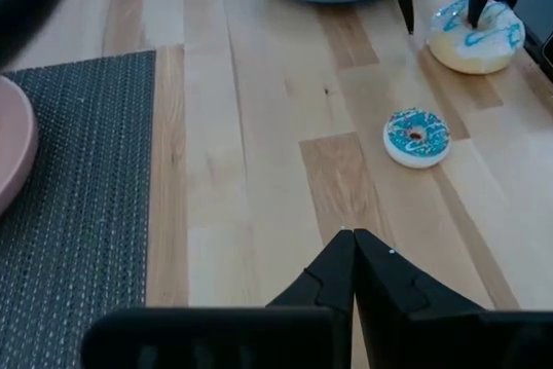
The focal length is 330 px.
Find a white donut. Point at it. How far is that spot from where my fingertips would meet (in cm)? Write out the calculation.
Where the fingertips would meet: pixel (356, 246), depth ~ 11.0 cm
White donut: pixel (475, 41), depth ~ 27.7 cm
Forward = object depth - fingertip depth = 27.7 - 11.0 = 16.7 cm
Right of the fingertips ~ 11.6 cm
Down from the fingertips ~ -14.2 cm
Straight-line distance = sqrt(forward**2 + right**2 + down**2) = sqrt(16.7**2 + 11.6**2 + (-14.2)**2) = 24.8 cm
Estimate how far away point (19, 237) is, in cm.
22.0
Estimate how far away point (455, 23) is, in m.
0.29
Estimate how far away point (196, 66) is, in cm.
30.7
